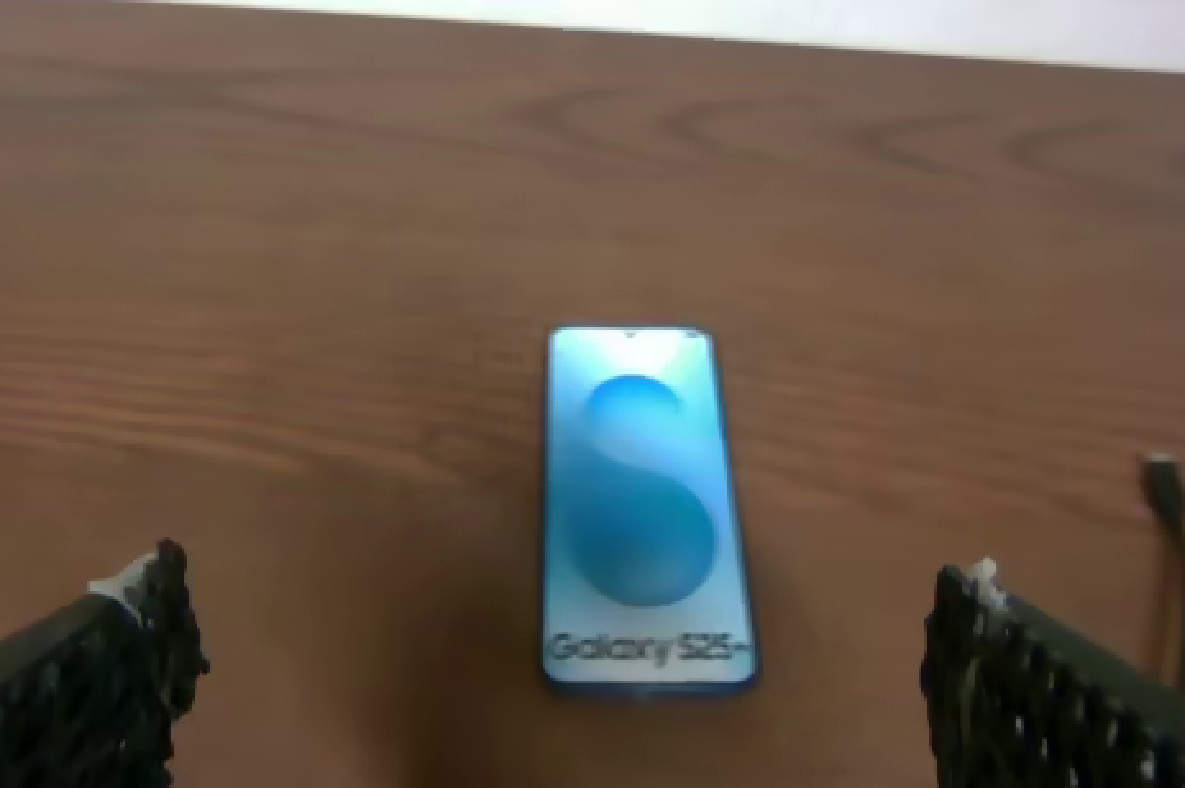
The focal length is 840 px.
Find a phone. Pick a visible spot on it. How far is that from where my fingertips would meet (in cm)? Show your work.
Where the fingertips would meet: pixel (561, 622), depth ≈ 9.5 cm
Phone: pixel (646, 587), depth ≈ 29.6 cm
Forward = object depth - fingertip depth = 29.6 - 9.5 = 20.1 cm
Right of the fingertips ≈ 2.8 cm
Down from the fingertips ≈ 5.8 cm
Total distance = sqrt(forward^2 + right^2 + down^2) = sqrt(20.1^2 + 2.8^2 + 5.8^2) = 21.1 cm
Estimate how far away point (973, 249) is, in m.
0.43
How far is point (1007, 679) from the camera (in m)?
0.09
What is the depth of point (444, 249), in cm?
41.6
